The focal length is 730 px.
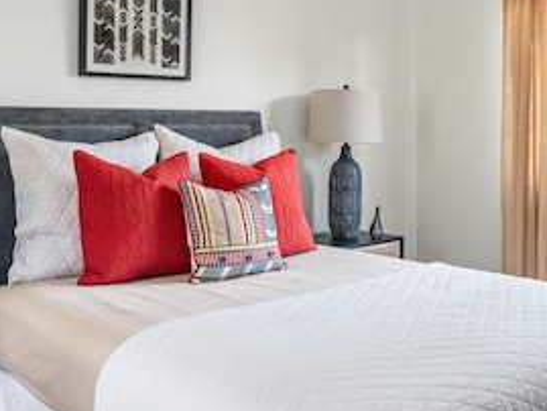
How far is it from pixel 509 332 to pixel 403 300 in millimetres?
430

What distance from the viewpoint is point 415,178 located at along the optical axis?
15.1ft

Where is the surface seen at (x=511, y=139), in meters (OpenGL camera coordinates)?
(1.32, 0.36, -3.93)

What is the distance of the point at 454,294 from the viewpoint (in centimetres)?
237

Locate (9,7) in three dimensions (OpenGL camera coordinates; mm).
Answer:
(-1046, 797, -2978)

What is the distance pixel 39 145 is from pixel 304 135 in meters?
1.65

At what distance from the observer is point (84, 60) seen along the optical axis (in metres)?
3.17

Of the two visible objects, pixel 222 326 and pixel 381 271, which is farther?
pixel 381 271

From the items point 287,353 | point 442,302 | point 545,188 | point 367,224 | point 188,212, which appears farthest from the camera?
point 367,224

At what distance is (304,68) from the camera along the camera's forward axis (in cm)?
406

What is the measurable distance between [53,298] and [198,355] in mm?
829

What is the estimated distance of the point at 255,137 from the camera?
3.61 m

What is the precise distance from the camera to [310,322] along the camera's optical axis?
6.73 feet

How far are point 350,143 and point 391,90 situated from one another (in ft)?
2.34

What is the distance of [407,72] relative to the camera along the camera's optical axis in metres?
4.52

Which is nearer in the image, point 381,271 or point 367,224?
point 381,271

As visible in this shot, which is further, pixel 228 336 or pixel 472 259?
pixel 472 259

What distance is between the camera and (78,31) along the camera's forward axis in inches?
125

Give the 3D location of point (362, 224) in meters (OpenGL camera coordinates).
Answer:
(0.55, -0.11, -4.45)

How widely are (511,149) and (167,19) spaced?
196 cm

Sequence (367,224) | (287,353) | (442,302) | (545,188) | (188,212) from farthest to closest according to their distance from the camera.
(367,224)
(545,188)
(188,212)
(442,302)
(287,353)

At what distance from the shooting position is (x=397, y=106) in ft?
15.0

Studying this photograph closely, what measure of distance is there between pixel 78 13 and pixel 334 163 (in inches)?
61.2
